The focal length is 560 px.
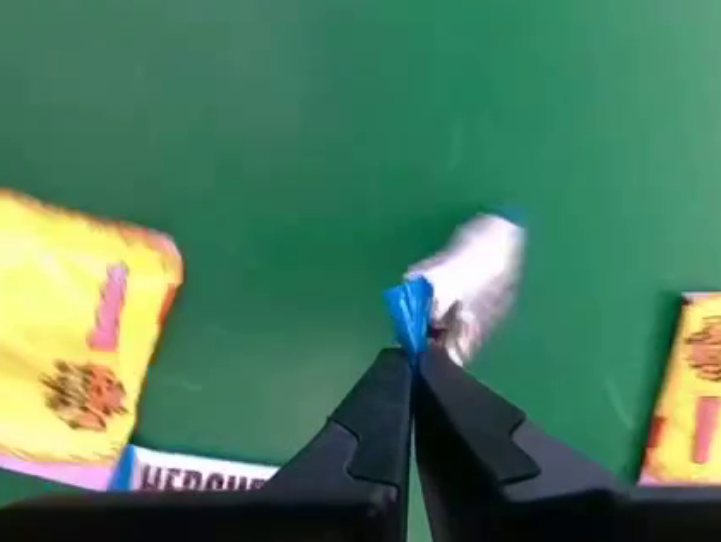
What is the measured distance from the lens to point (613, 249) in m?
0.187

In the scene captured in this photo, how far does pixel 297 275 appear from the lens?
0.171 m

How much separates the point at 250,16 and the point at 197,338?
0.096 meters

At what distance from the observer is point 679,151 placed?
0.186m

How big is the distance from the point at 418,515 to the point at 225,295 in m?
0.099

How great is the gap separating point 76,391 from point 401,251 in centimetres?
10.3

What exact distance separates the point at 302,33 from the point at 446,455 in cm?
13.1

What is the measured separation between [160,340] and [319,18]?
0.349 feet

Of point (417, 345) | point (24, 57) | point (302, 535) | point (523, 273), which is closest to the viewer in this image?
point (302, 535)

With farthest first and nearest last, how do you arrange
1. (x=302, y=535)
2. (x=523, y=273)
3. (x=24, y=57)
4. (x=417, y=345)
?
(x=523, y=273) > (x=24, y=57) > (x=417, y=345) > (x=302, y=535)

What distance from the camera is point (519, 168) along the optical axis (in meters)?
0.178

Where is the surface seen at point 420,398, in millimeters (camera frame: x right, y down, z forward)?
(9, 20, 86)

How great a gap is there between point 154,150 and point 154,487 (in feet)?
0.331

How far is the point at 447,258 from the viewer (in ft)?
0.552

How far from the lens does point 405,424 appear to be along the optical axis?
7.2cm

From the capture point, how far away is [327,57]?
0.165 m

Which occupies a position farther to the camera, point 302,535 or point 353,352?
point 353,352

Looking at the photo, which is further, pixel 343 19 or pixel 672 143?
pixel 672 143

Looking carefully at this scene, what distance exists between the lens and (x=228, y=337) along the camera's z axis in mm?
170

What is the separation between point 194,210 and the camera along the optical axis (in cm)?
16.4

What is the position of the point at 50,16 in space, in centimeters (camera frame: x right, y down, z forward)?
(-8.5, -7.0, 15.2)

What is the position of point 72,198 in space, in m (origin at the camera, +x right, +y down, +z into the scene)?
(-0.082, -0.021, 0.158)

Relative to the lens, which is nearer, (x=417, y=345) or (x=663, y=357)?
(x=417, y=345)
